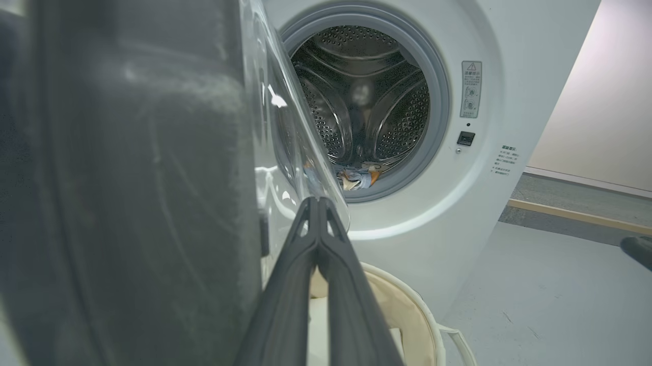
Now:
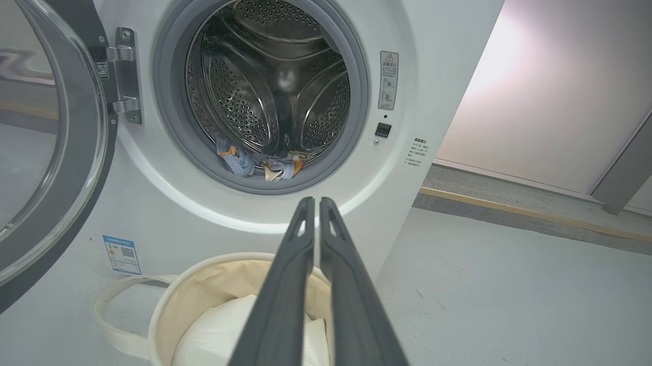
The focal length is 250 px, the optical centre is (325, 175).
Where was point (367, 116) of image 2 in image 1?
[448, 125]
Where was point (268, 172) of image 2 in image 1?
[345, 181]
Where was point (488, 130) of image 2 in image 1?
[592, 133]
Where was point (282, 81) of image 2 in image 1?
[356, 96]
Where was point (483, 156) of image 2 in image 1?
[586, 163]
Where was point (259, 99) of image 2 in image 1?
[334, 114]
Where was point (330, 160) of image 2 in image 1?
[408, 170]
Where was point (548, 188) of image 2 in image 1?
out of view
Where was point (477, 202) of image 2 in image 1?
[580, 217]
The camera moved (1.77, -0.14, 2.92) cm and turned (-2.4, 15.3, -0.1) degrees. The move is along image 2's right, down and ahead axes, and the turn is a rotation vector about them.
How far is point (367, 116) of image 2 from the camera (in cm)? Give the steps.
Same point in image 1: (448, 125)
Lens distortion: small
Corrected for the turn = (448, 125) rotated by (2.4, -15.3, 0.1) degrees = (374, 119)
Disparity in x = 374 - 367 = 7 px, too small to triangulate
Estimated depth: about 41.0 cm
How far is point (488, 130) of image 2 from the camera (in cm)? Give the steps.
Same point in image 1: (592, 133)
Lens distortion: too large to triangulate
Estimated depth: about 151.1 cm
